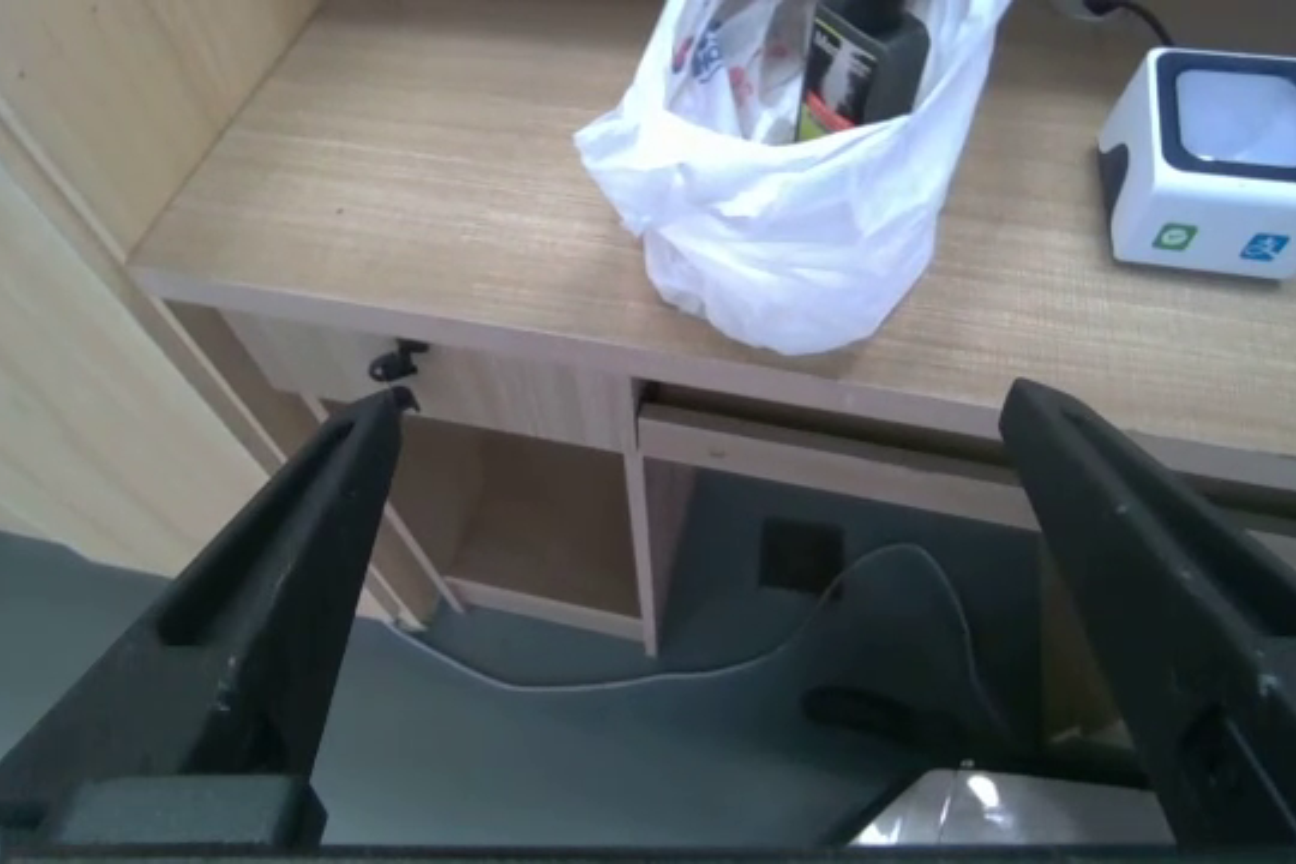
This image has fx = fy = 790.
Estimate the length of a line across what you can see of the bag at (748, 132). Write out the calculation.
Real span ≈ 16.4 cm
Edge pixels: (625, 94), (946, 193)
Span in pixels = √((946 − 625)² + (193 − 94)²) = 336 px
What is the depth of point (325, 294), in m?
0.455
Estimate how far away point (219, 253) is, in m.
0.477
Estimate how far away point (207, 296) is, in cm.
47.9
